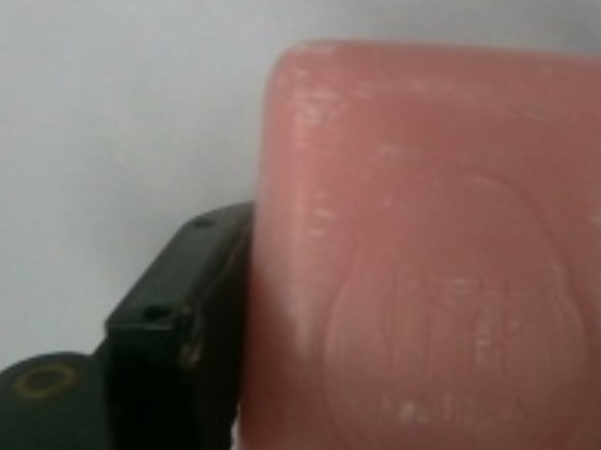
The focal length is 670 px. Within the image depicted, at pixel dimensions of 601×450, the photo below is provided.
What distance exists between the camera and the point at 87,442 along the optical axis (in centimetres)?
5.6

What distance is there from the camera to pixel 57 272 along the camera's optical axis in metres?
0.118

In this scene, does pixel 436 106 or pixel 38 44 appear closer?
pixel 436 106

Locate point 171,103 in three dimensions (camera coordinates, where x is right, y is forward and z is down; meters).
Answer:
(-0.022, 0.117, -0.021)

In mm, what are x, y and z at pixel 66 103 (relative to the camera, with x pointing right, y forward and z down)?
(-40, 120, -21)

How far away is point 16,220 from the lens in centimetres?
12.0

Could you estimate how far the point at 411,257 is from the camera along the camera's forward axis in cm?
7.1

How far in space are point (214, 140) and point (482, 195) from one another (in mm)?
57

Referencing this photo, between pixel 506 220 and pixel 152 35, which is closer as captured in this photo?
pixel 506 220

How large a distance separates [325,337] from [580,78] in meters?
0.040

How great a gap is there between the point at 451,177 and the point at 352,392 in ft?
0.084

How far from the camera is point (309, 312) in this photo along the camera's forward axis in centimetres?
7.3

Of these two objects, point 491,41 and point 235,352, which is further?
point 491,41

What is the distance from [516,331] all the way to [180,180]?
0.218ft

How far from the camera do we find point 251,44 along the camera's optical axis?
0.116m

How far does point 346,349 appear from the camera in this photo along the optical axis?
0.234 ft

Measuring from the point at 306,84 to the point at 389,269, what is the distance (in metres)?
0.023

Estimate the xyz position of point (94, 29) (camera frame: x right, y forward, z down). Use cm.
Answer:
(-3.5, 12.0, -3.4)

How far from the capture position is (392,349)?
0.231ft

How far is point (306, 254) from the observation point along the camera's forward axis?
0.073 m

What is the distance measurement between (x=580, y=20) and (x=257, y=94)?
0.056m
